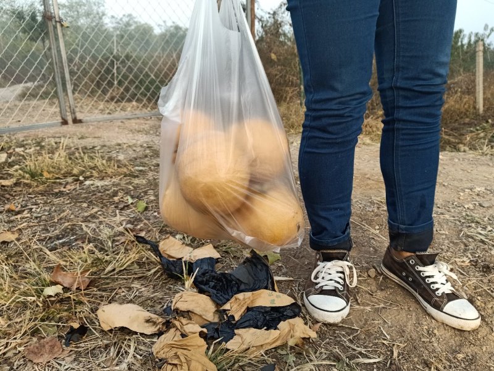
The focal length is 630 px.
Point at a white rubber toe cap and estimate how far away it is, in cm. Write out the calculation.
Position in the image: (327, 303)
Edges: (307, 299), (346, 306)
Size in pixels = sqrt((346 - 307)^2 + (306 - 299)^2) = 40 px
True size ≈ 8.4 cm
Distance from the camera = focal length * true size / size in pixels = 630 * 8.4 / 40 = 132.3 cm
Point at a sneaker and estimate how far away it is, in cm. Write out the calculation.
Position in the image: (431, 288)
Edges: (386, 250), (477, 326)
Size in pixels = sqrt((477 - 386)^2 + (326 - 250)^2) = 119 px
True size ≈ 26.4 cm
Distance from the camera = focal length * true size / size in pixels = 630 * 26.4 / 119 = 139.8 cm
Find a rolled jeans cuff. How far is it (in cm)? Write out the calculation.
Position in the image: (410, 237)
Edges: (389, 237), (433, 237)
Size in pixels = 433 - 389 = 44 px
True size ≈ 9.7 cm
Distance from the camera = focal length * true size / size in pixels = 630 * 9.7 / 44 = 138.9 cm
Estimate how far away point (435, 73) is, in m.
1.304
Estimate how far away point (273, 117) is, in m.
1.379
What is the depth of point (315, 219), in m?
1.382
